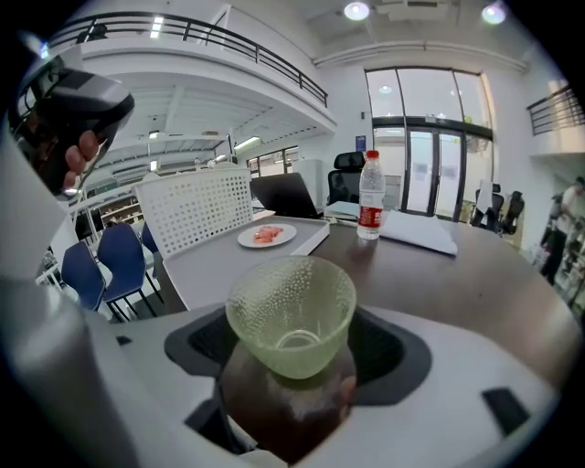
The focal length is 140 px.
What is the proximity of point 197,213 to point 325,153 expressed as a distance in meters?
4.233

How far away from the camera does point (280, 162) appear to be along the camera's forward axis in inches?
186.01

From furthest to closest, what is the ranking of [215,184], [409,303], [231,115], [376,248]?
[231,115]
[215,184]
[376,248]
[409,303]

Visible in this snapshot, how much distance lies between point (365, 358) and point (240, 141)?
5.034 metres

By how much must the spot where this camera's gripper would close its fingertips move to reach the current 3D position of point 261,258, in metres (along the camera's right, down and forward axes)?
(-0.057, -0.011, 0.162)

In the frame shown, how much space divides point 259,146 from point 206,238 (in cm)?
584.5

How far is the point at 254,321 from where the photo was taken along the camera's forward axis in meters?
0.087

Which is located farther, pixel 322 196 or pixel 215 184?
pixel 322 196

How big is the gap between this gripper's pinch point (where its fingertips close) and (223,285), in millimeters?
143

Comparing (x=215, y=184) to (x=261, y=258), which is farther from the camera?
(x=215, y=184)

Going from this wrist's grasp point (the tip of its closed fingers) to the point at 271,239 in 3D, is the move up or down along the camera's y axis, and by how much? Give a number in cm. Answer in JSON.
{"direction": "up", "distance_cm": 4.7}

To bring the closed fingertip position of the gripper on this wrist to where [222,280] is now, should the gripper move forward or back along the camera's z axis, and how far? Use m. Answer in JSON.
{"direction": "forward", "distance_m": 0.105}

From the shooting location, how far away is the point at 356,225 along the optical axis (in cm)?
44.1

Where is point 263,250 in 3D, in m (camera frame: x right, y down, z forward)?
(-0.066, 0.030, 0.295)

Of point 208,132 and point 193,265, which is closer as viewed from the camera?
point 193,265

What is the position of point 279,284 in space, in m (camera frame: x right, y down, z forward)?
(-0.011, 0.035, 0.098)

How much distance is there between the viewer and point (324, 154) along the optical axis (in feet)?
11.999

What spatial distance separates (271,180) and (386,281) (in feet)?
1.552

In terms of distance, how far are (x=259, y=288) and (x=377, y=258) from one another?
265 mm

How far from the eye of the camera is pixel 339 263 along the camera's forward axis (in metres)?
0.263

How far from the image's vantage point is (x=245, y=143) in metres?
3.461

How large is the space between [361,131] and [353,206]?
3767 millimetres

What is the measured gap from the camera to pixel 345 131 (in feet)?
10.125

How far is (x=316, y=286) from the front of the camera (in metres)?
0.096

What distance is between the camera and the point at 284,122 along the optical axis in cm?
295.9

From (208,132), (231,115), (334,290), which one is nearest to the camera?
(334,290)

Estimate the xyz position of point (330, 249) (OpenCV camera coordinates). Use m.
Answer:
(0.086, 0.028, 0.319)
